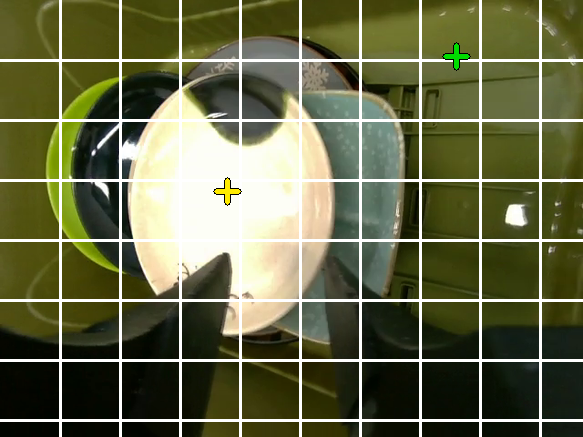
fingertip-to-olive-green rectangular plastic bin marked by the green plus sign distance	6.8 inches
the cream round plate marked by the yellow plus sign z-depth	8.7 inches
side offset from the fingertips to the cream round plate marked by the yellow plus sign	left by 1.3 inches
